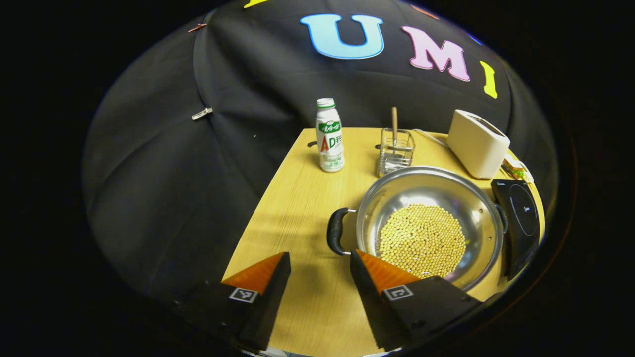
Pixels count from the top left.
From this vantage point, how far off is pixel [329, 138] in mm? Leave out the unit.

328

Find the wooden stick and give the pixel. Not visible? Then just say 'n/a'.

[395, 124]

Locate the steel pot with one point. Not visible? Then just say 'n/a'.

[429, 193]

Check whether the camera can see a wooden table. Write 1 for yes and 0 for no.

1

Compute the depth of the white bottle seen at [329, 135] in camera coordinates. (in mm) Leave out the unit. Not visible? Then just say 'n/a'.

324

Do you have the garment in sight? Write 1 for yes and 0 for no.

0

